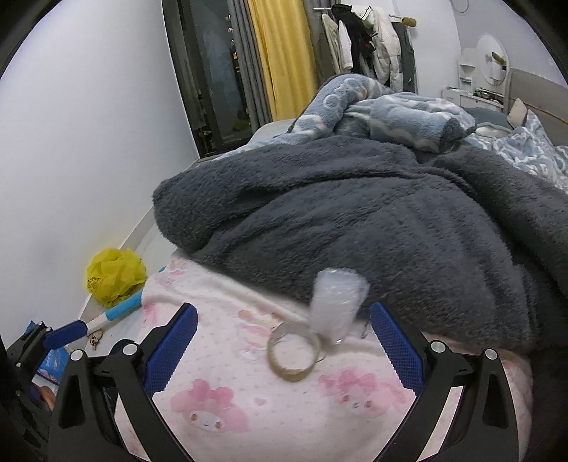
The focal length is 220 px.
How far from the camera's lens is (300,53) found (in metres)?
1.287

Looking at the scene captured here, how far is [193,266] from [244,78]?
1.796m

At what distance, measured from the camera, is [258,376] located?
0.161 metres

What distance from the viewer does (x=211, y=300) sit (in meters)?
0.226

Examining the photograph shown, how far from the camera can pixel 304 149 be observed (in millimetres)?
300

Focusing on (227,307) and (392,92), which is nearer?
(227,307)

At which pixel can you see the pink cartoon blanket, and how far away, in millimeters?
(249, 409), 136 millimeters

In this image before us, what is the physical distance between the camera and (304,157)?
28.7 cm

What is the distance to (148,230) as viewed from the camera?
1325mm

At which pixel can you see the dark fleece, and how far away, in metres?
(355,213), 0.200 metres

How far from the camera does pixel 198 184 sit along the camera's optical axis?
9.53 inches

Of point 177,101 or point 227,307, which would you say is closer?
point 227,307

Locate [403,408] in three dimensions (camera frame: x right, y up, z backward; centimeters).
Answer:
(9.6, -13.4, -11.4)

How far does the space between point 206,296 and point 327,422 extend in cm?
18.0

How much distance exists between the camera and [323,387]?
0.148 m

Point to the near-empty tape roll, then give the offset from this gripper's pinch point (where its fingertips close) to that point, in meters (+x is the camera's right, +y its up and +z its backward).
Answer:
[294, 357], offset (0.008, -0.068, -0.045)

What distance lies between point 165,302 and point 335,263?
0.693 feet

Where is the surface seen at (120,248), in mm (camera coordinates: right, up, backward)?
(-983, -53, -1046)

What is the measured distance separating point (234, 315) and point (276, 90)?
1.840 meters

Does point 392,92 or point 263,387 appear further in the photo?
point 392,92
